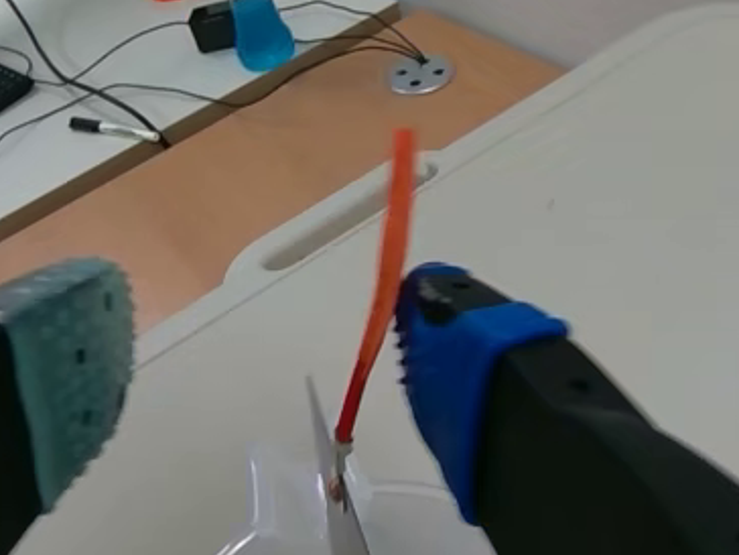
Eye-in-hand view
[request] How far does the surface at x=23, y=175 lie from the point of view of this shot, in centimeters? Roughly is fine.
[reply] 87 cm
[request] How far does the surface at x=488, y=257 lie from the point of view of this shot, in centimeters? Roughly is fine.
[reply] 37 cm
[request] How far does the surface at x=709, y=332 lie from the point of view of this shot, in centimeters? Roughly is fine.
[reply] 32 cm
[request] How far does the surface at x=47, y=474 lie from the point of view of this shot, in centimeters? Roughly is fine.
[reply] 9 cm
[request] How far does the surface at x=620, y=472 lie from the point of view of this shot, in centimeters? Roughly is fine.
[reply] 6 cm
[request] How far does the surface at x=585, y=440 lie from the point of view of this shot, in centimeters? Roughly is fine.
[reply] 7 cm
